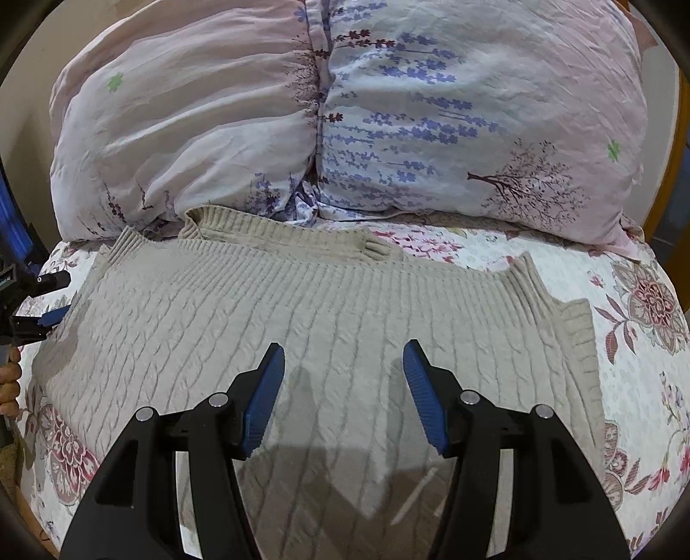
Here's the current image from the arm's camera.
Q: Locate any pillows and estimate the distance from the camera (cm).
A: column 388, row 120, 19.5 centimetres
